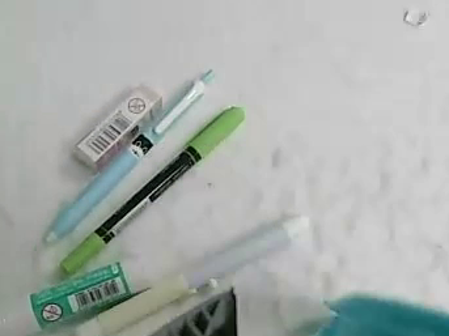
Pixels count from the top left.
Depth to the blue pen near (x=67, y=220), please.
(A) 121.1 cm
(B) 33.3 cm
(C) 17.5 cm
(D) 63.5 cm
(B)
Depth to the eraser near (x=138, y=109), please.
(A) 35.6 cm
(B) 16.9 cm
(A)
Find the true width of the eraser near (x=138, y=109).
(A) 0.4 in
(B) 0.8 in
(B)
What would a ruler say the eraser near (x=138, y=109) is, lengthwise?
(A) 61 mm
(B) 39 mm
(A)
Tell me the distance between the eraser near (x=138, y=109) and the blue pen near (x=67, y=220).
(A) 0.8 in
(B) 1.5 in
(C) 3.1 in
(C)
